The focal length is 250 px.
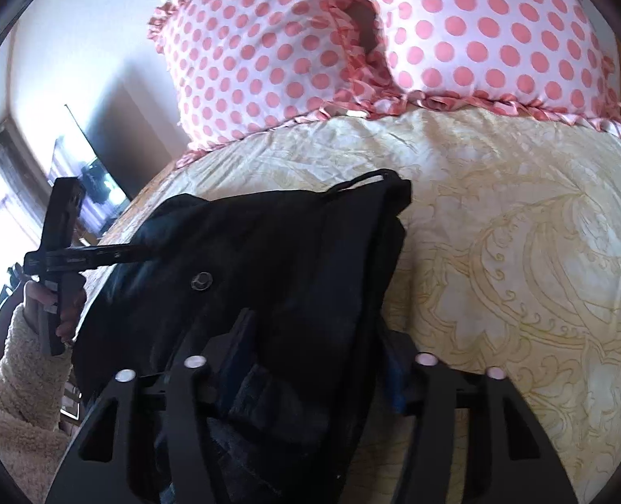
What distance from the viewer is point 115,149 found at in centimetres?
77.6

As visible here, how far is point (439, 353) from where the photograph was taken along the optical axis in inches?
3.80

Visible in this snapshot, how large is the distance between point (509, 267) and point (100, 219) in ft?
13.04

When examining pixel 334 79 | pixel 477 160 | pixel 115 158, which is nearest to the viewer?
pixel 477 160

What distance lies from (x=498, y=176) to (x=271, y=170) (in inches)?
9.52

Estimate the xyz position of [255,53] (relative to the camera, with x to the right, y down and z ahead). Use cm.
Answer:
(-9.1, -33.0, 31.1)

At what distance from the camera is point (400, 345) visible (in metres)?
0.08

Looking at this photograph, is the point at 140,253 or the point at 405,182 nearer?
the point at 405,182

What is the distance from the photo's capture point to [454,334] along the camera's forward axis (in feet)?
0.33

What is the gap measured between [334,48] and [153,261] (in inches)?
14.85

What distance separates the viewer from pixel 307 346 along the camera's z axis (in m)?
0.09

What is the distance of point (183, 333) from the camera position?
0.13m

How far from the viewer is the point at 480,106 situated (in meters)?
0.22

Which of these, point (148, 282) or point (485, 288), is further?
point (148, 282)

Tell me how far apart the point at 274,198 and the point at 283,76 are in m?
0.27

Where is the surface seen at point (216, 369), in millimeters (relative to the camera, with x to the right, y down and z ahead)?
(-31, 38, 71)

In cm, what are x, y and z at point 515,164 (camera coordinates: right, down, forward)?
(17.3, -7.4, 14.9)

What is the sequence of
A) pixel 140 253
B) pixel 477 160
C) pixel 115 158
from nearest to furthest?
pixel 477 160 → pixel 140 253 → pixel 115 158

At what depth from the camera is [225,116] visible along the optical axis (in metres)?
0.40

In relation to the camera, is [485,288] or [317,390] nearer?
[317,390]

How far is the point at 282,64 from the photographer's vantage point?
1.021ft

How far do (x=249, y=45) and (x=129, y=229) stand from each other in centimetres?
41.5

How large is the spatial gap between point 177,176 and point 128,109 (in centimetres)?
53.0
